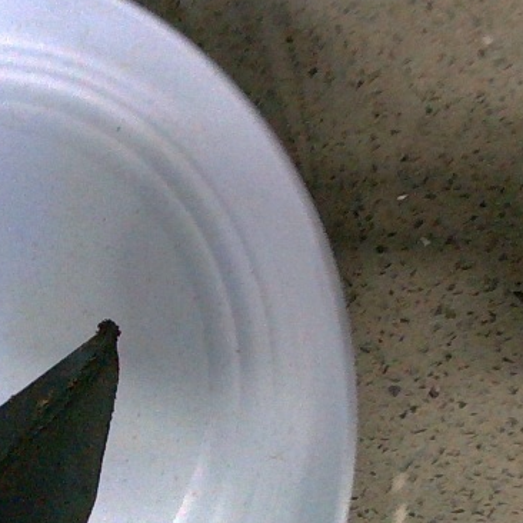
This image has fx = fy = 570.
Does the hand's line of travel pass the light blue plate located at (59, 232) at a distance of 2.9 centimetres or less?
Nope.
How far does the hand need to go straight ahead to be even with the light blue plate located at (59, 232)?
5.2 centimetres.
